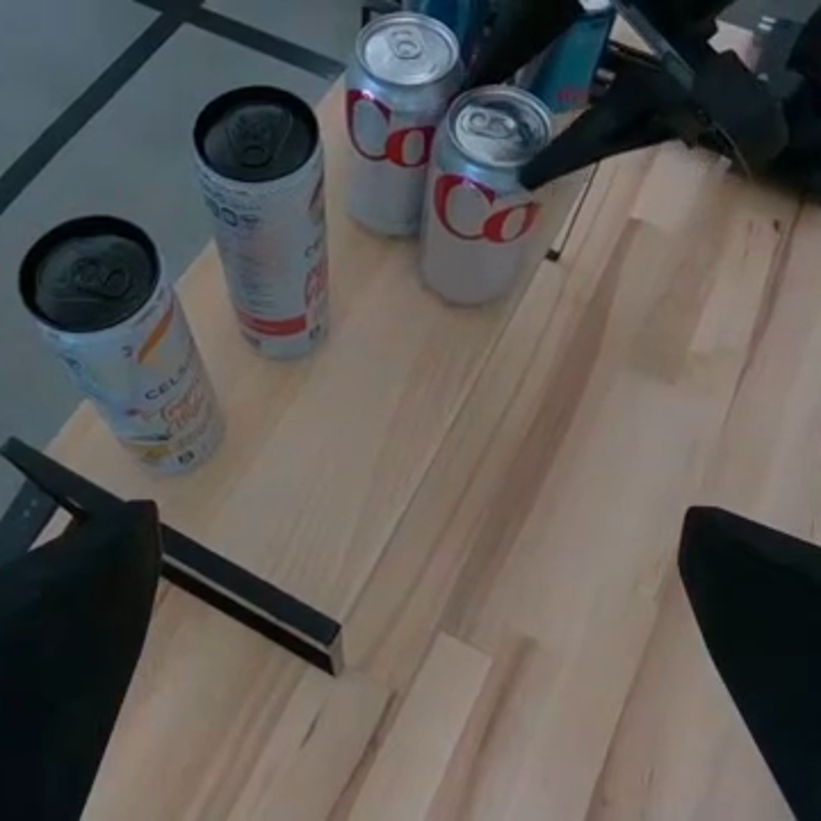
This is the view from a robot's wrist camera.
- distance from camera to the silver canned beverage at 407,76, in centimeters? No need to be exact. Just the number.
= 38
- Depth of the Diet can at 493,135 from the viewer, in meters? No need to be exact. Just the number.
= 0.37
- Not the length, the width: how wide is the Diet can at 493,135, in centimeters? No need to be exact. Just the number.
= 6
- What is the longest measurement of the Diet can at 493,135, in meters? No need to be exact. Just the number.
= 0.13
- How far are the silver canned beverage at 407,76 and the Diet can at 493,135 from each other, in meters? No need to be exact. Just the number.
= 0.05
